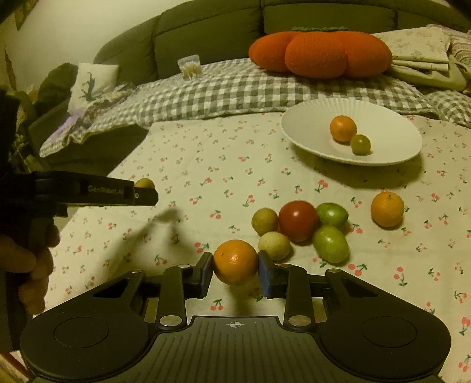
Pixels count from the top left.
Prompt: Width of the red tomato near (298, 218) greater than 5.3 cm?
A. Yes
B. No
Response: B.

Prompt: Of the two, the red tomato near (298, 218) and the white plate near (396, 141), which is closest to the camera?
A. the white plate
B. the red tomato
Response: B.

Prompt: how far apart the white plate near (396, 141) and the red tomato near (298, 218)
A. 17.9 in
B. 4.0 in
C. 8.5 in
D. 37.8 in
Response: C.

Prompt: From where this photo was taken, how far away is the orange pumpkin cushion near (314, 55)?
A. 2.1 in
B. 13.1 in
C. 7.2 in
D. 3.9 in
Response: B.

